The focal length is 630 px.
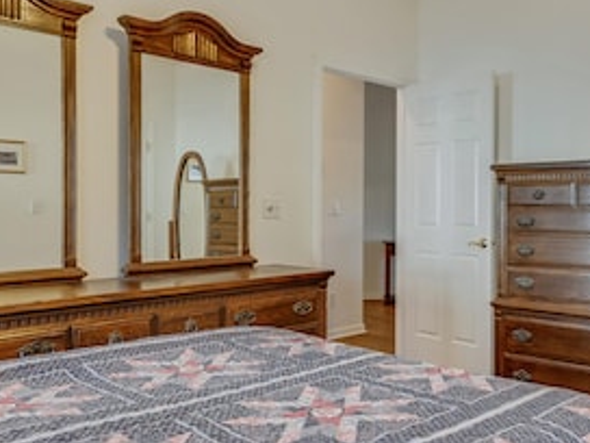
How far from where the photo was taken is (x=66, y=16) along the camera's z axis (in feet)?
9.82

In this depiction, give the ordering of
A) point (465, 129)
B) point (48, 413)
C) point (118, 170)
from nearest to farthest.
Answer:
point (48, 413) < point (118, 170) < point (465, 129)

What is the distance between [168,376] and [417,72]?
346cm

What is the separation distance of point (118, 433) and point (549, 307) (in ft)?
8.22

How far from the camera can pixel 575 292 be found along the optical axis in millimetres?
3038

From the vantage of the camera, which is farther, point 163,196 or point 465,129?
point 465,129

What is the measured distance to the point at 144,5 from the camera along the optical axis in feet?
10.7

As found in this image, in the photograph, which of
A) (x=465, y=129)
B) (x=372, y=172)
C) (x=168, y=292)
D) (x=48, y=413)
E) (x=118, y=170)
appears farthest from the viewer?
(x=372, y=172)

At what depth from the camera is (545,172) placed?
10.3 ft

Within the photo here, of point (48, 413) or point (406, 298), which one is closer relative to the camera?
point (48, 413)

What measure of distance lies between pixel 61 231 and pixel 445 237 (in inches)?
88.9

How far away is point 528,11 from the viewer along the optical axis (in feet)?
12.5

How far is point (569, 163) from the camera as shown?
3.01 m

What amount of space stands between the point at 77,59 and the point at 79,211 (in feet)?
2.17

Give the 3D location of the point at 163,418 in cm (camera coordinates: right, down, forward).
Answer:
(-23, 37, 129)

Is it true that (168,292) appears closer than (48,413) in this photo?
No

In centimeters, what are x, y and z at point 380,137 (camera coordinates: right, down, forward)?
(109, -103, 772)

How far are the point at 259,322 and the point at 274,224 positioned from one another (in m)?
0.88

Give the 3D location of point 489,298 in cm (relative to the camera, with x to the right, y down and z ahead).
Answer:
(124, 49, 385)

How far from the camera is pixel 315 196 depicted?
390 centimetres

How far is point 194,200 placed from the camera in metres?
3.41

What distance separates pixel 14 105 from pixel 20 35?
0.93 ft

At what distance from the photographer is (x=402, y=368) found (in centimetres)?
155
